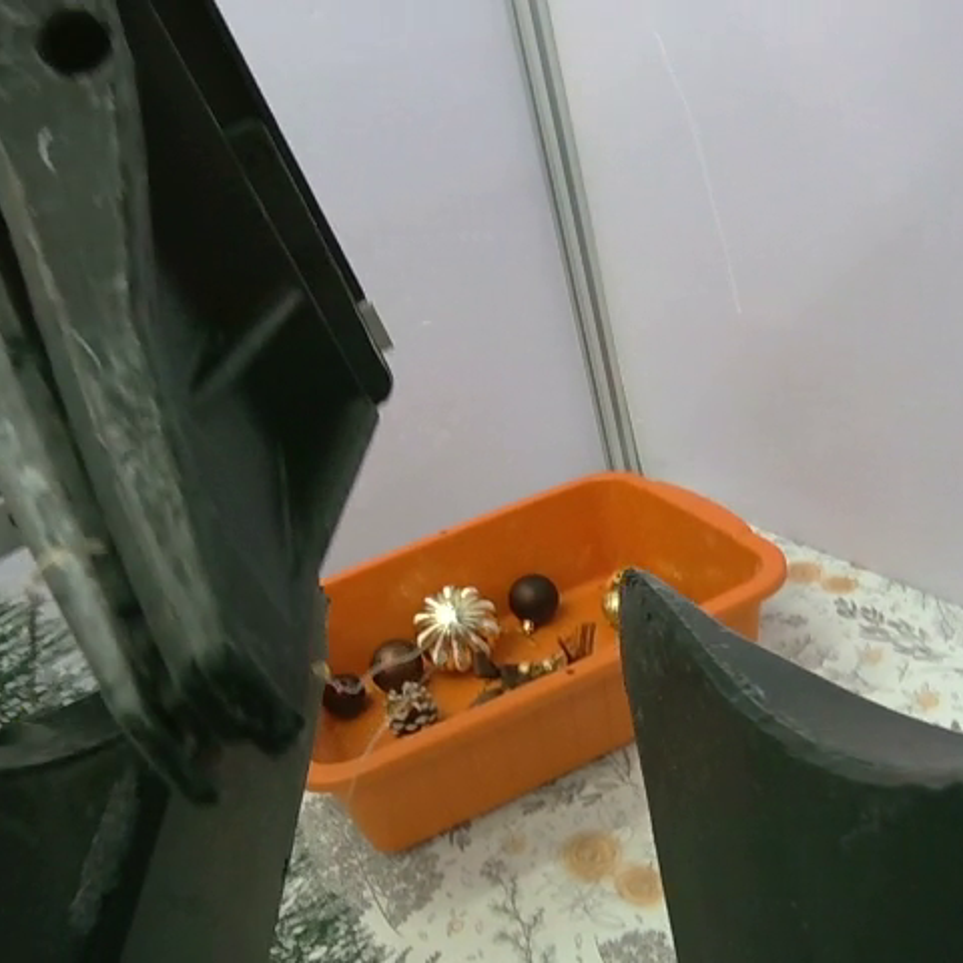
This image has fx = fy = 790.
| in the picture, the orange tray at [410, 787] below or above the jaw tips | Below. |
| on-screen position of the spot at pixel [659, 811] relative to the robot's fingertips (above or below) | Below. |
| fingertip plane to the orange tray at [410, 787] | 10 centimetres. |
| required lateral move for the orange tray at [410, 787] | Left. |
